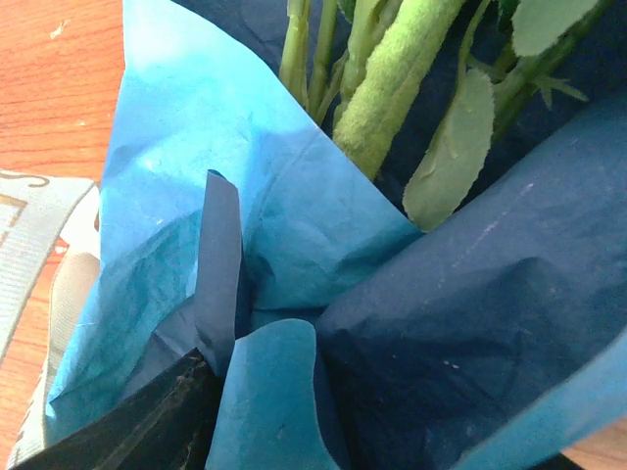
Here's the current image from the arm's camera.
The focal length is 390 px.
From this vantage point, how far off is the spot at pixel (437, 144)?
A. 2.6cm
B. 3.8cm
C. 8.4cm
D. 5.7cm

C

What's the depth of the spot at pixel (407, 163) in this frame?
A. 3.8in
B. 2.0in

A

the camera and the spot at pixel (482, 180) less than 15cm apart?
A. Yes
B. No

A

